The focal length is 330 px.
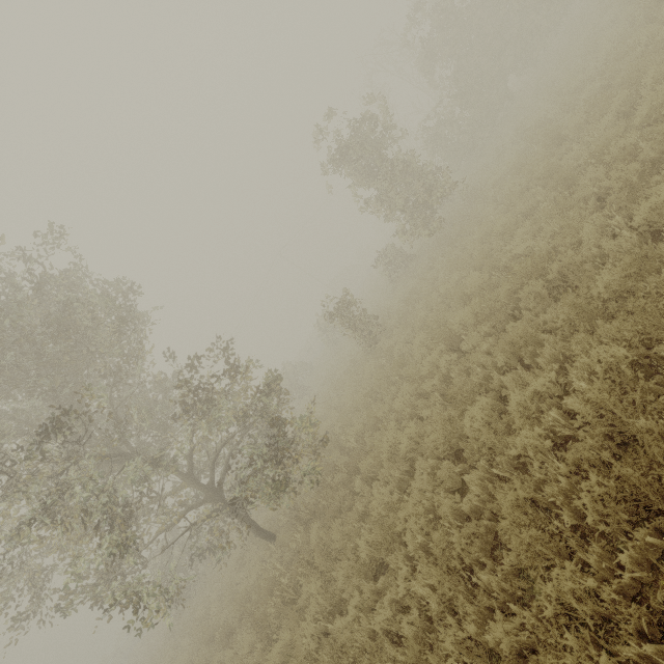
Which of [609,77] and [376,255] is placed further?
[376,255]

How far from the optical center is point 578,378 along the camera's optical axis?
4.02 metres

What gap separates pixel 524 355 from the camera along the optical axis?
18.1ft

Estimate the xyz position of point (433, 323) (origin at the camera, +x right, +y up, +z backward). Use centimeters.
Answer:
(288, 25, -944)

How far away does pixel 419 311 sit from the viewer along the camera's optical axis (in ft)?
38.4

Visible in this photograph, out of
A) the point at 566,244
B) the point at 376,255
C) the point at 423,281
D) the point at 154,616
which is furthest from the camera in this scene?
the point at 376,255

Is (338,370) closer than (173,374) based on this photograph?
No

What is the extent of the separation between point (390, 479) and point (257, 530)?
20.6 ft

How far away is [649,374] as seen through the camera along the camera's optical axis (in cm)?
379

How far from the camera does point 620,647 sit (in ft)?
7.88

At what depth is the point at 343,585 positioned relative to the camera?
5824 millimetres

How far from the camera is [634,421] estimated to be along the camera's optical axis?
11.2 feet

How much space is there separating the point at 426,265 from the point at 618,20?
10.1 m

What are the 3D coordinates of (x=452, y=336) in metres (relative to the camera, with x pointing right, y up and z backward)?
(3.06, -0.12, -8.40)

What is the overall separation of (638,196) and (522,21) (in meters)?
19.3

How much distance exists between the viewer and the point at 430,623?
445cm

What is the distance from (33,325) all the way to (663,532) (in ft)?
39.7

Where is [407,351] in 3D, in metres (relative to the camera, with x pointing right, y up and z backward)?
(2.46, -0.63, -10.84)

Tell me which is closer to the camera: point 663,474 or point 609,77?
point 663,474

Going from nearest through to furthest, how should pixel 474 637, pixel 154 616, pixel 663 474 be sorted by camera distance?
pixel 663 474 < pixel 474 637 < pixel 154 616

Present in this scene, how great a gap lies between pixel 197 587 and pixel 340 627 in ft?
54.3

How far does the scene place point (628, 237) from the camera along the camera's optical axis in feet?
16.4

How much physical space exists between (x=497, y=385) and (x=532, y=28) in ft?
71.4
